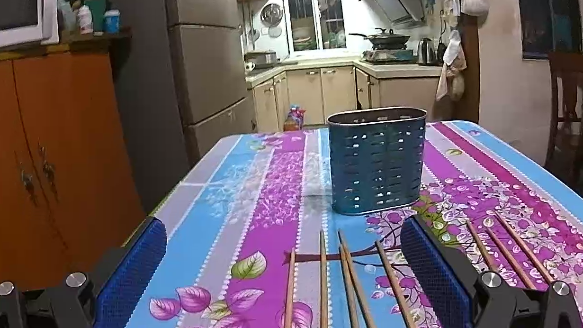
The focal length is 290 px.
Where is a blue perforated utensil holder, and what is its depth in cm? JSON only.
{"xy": [376, 160], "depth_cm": 39.2}
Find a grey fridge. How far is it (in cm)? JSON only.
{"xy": [169, 13], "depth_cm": 88.7}
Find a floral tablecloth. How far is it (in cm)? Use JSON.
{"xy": [245, 189], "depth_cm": 54.2}
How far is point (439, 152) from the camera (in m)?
0.59
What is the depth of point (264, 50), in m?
3.64
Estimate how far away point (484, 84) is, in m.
1.36
